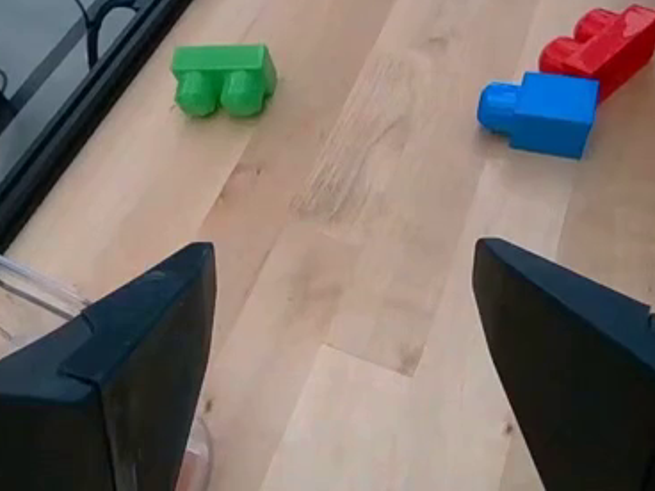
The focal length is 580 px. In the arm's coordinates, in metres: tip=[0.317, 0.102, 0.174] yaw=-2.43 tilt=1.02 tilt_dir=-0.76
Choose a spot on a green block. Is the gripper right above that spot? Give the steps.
Green block: pixel (225, 73)
Spot straight below the gripper: (386, 474)
Offset right in the picture ≈ -0.079 m
Offset up in the picture ≈ 0.230 m
Picture right, in the arm's axes = (cos(yaw), sin(yaw)) = (cos(-2.43), sin(-2.43)) = (-0.757, -0.653)
Picture up, in the arm's axes = (-sin(yaw), cos(yaw)) = (0.653, -0.757)
Move = offset right × picture right + offset up × picture up = -0.079 × (-0.757, -0.653) + 0.230 × (0.653, -0.757) = (0.210, -0.123) m
Target = tip + move = (0.317, 0.102) + (0.210, -0.123) = (0.527, -0.021) m
Distance to move = √(0.210² + (-0.123)²) = 0.243 m
Lined up (within 0.02 m)? 0.243 ≥ 0.02, so no
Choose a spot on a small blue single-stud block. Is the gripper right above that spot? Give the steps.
Small blue single-stud block: pixel (538, 111)
Spot straight below the gripper: (386, 474)
Offset right in the picture ≈ 0.099 m
Offset up in the picture ≈ 0.163 m
Picture right, in the arm's axes = (cos(yaw), sin(yaw)) = (cos(-2.43), sin(-2.43)) = (-0.757, -0.653)
Picture up, in the arm's axes = (-sin(yaw), cos(yaw)) = (0.653, -0.757)
Move = offset right × picture right + offset up × picture up = 0.099 × (-0.757, -0.653) + 0.163 × (0.653, -0.757) = (0.031, -0.188) m
Target = tip + move = (0.317, 0.102) + (0.031, -0.188) = (0.348, -0.086) m
Distance to move = √(0.031² + (-0.188)²) = 0.191 m
Lined up (within 0.02 m)? 0.191 ≥ 0.02, so no
